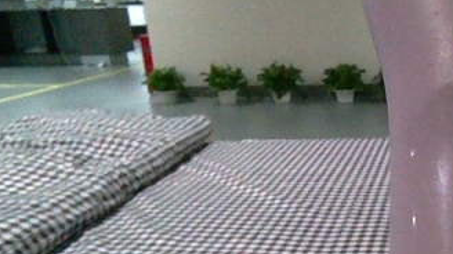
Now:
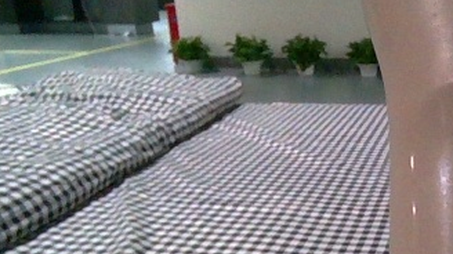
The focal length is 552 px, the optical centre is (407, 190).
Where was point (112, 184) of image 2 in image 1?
[70, 237]
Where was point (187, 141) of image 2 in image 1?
[152, 186]
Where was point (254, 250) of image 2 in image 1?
out of view
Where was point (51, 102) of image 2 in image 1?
[10, 151]
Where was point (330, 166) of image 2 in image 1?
[297, 209]
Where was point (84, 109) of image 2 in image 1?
[44, 158]
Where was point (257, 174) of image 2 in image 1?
[222, 220]
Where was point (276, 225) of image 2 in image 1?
out of view
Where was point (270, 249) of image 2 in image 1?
out of view
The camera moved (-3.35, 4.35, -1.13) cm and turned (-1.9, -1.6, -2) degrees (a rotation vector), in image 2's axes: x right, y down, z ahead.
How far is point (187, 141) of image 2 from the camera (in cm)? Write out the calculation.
In image 1: (152, 186)
Lens distortion: small
With the camera's turn undone = (152, 186) rotated by (1.9, 1.6, 2) degrees = (171, 159)
Shift in y = 159 − 141 = 18 px
Pixels from centre = 159 − 190 = -31 px
Depth = (focal length × move down − pixels from centre × move ahead) ÷ shift = (552 × 4.35 − (-31) × (-1.13)) ÷ 18 = (2401.2 − 35.03) ÷ 18 = 2366.17 ÷ 18 = 131.5 cm
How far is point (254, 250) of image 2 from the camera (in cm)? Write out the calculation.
In image 1: out of view, so can't triangulate
Depth by eye ≈ 80.1 cm
